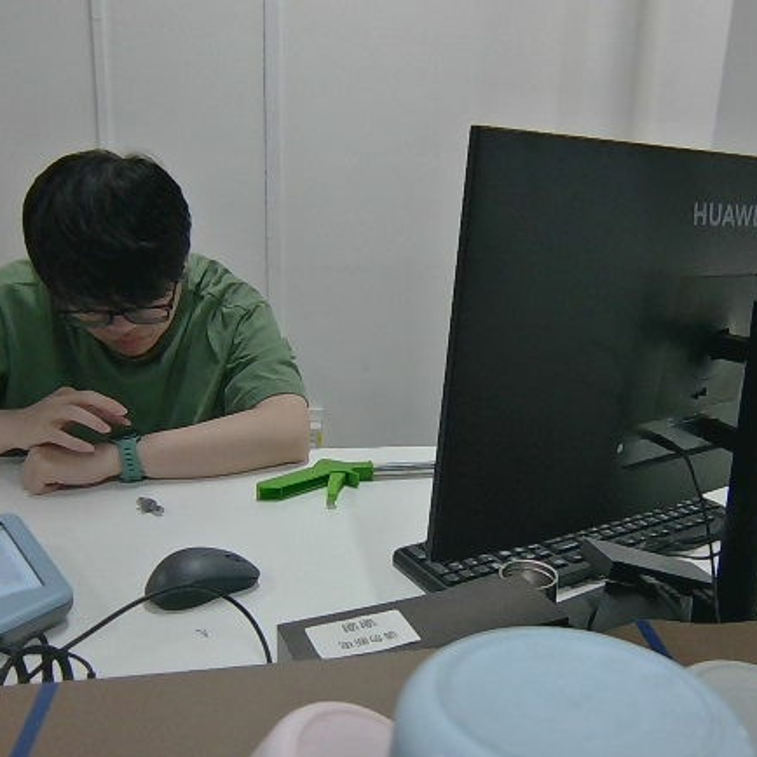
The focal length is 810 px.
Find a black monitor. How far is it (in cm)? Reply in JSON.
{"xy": [613, 253], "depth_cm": 60.1}
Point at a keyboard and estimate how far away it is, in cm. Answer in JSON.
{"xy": [670, 527], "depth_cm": 98.2}
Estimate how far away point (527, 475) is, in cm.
63.1
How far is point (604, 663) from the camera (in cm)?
15.7
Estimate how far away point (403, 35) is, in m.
2.204
